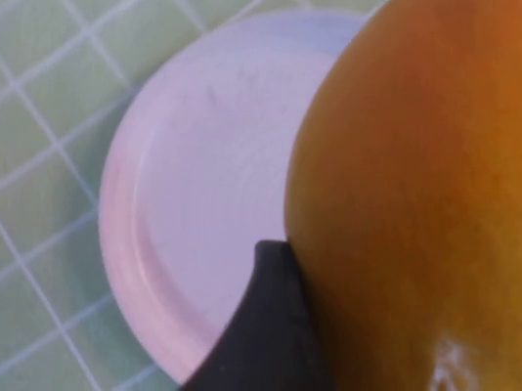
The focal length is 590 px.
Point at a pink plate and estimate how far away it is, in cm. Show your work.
Location: (192, 191)
Edge pixels: (142, 343), (262, 15)
Span in the image = sqrt((262 - 142)^2 + (343 - 15)^2) = 349 px
Real span ≈ 15.7 cm
Depth = focal length * real span / span in the image = 590 * 15.7 / 349 = 26.5 cm
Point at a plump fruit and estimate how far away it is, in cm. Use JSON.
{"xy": [417, 185], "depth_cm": 7.9}
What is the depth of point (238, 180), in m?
0.281
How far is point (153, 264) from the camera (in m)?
0.279
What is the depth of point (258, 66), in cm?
28.5
